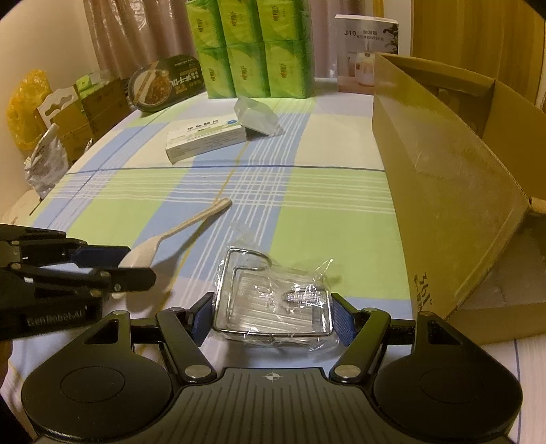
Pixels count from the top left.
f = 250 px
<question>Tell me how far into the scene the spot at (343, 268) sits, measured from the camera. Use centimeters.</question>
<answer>Around 19.8 cm.</answer>
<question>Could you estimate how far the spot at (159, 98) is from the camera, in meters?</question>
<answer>That's 0.507 m.</answer>
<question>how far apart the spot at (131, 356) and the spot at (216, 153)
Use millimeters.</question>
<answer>Roughly 324 mm in a straight line.</answer>
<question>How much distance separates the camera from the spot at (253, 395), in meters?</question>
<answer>0.049 m from the camera.</answer>
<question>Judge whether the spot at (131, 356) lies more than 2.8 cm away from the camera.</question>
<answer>Yes.</answer>
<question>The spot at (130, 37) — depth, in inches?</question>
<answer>Depth: 43.0 in.</answer>
